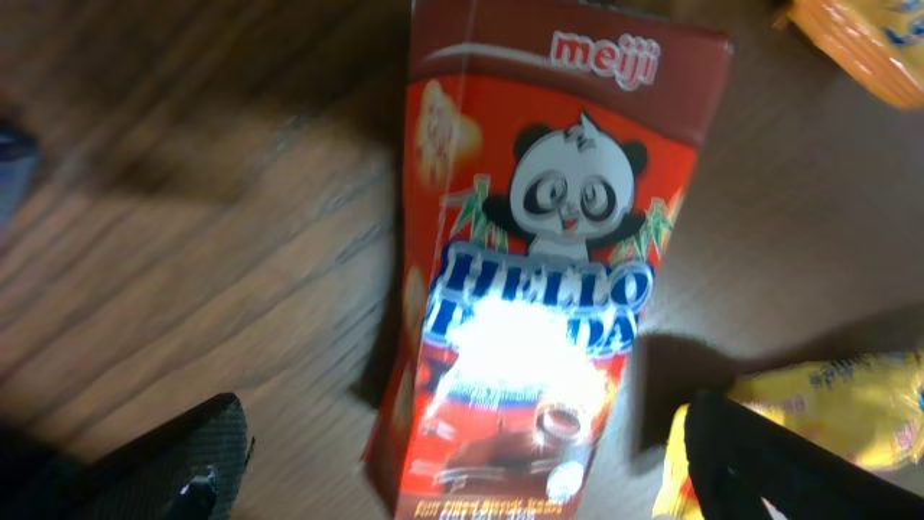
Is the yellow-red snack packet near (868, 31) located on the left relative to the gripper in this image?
No.

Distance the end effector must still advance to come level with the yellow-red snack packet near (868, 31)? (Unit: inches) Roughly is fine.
3

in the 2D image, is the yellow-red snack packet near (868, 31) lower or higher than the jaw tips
Higher.

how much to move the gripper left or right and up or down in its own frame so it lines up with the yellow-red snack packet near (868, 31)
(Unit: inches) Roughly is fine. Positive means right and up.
(4, 3)

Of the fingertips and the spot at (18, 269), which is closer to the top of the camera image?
The spot at (18, 269).

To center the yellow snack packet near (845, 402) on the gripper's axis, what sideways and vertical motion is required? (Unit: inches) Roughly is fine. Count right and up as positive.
(6, -2)

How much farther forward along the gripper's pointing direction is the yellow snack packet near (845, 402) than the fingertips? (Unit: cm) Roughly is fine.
7

